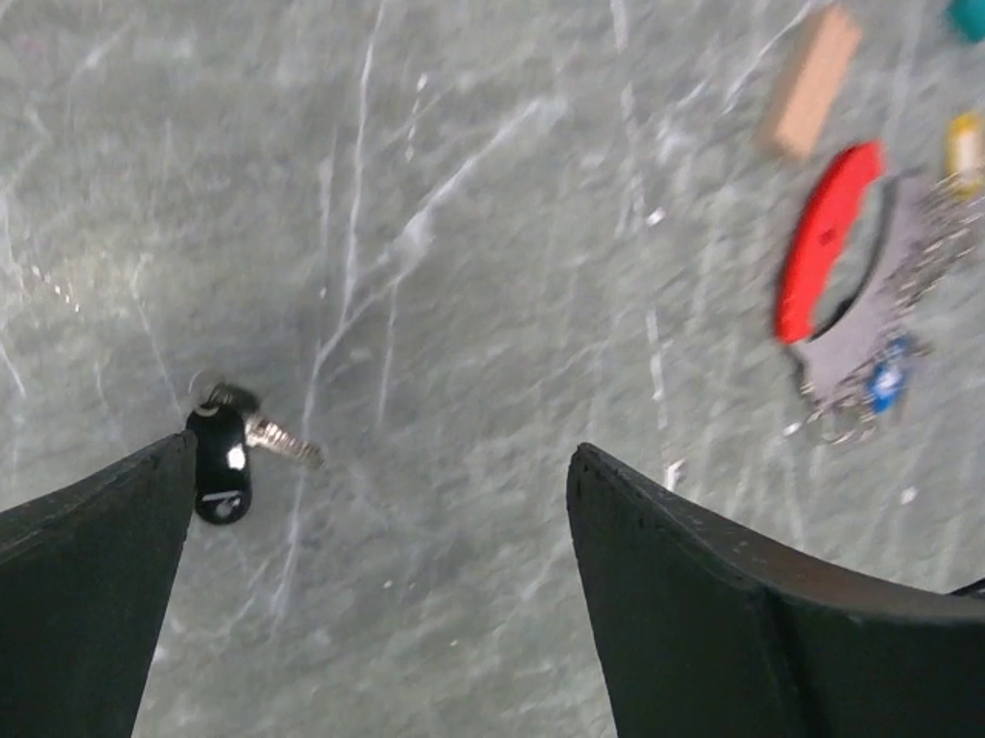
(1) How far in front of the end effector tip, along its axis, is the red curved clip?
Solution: About 20.0 cm.
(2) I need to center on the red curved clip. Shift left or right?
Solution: Right.
